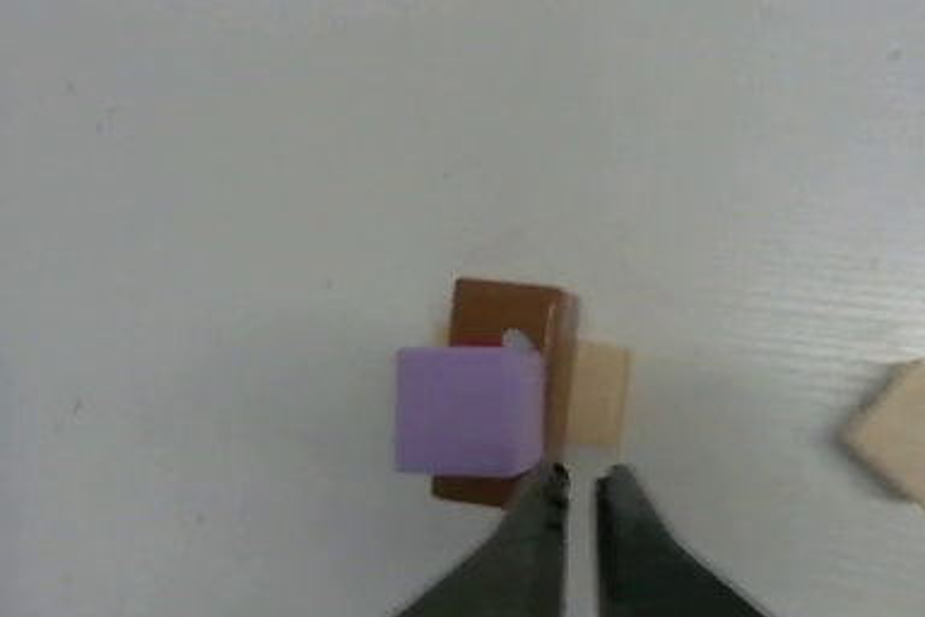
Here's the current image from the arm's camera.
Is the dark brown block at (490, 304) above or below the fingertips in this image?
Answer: Above.
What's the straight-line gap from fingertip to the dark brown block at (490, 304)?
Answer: 11.1 centimetres.
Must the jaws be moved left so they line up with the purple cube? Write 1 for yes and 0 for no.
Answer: 1
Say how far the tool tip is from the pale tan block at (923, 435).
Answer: 13.1 centimetres.
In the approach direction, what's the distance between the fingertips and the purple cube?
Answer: 5.7 centimetres.
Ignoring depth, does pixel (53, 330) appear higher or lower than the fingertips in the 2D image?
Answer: Higher.
